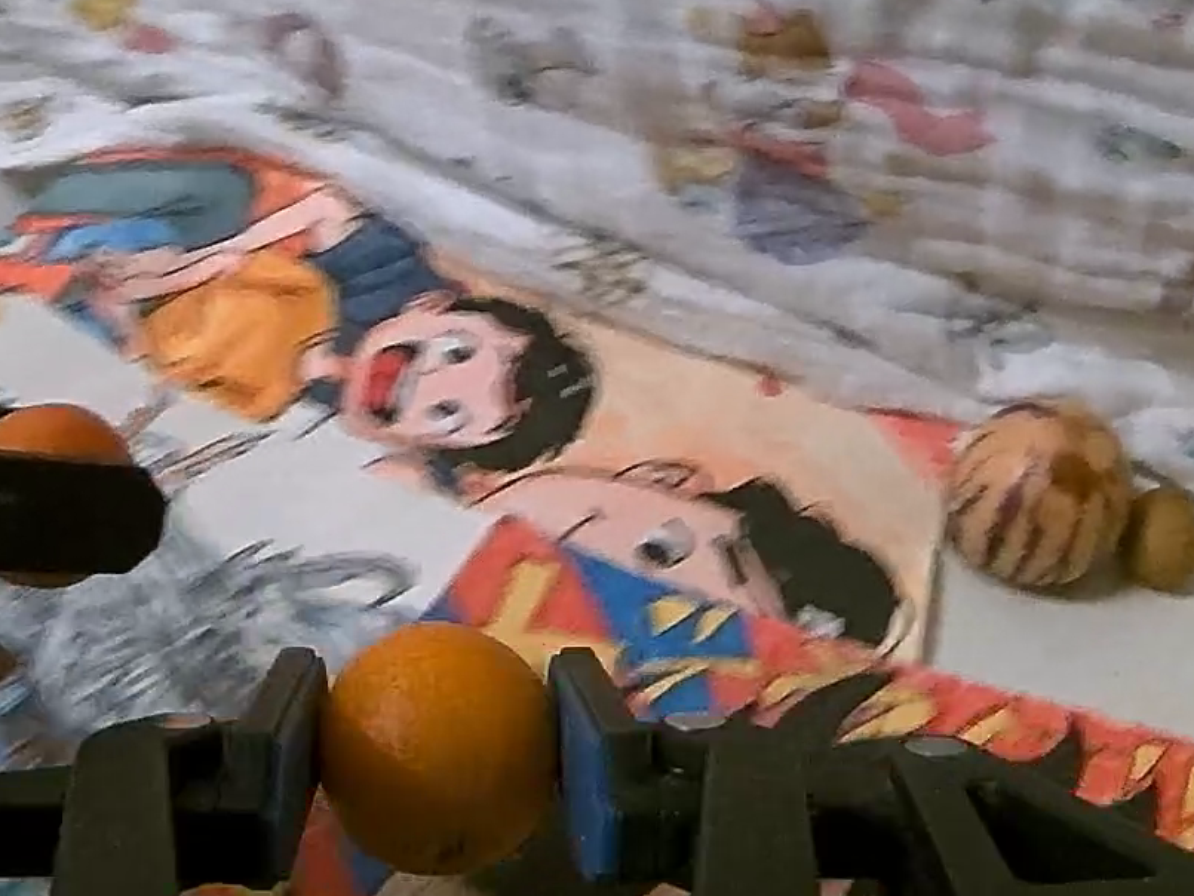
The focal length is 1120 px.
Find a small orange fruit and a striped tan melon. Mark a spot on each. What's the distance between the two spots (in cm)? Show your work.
Small orange fruit: at (436, 743), depth ≈ 12.6 cm
Striped tan melon: at (1037, 475), depth ≈ 25.0 cm
Difference across the image ≈ 15.2 cm
Depth difference = 25.0 - 12.6 = 12.4 cm
Straight-line distance = √(difference across the image² + depth difference²) = √(15.2² + 12.4²) = 19.6 cm
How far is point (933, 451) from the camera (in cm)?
30.9
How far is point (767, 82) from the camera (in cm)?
28.9
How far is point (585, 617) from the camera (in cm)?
27.0
